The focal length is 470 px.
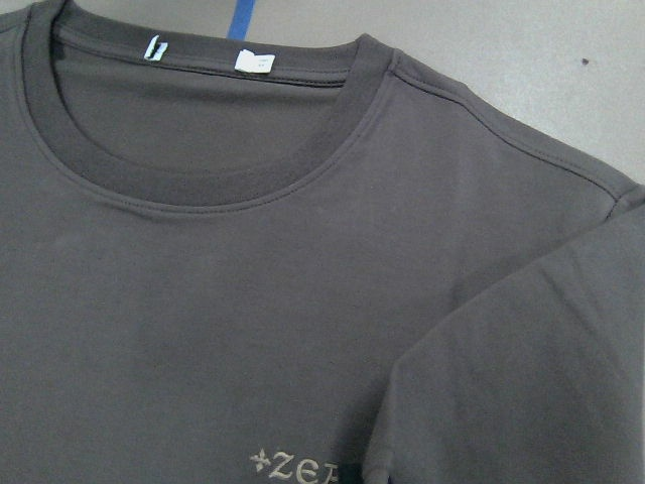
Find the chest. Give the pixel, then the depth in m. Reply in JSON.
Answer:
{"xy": [252, 323], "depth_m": 0.202}

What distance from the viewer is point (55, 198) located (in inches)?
8.77

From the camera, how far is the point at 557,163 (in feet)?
0.734

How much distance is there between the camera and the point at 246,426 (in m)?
0.188

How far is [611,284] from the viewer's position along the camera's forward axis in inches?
8.05

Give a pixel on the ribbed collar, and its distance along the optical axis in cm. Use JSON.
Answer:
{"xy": [203, 182], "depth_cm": 22.4}

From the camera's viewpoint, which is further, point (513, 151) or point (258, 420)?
point (513, 151)

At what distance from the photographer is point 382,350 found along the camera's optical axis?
0.645 feet

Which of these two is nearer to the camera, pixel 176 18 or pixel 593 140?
pixel 593 140

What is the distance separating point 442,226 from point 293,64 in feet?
0.381

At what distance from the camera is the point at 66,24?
258mm

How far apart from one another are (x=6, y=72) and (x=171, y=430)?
0.681 feet

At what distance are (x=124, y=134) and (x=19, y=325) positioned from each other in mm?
101

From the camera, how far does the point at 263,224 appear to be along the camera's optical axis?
0.217m

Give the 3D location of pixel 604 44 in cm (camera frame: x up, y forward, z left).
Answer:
(10.5, 24.8, -15.0)

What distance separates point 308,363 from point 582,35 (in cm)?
22.5

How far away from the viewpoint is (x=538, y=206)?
0.712 ft

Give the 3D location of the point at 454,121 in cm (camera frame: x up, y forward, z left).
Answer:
(5.9, 23.3, -6.5)

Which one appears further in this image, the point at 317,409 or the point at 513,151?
the point at 513,151
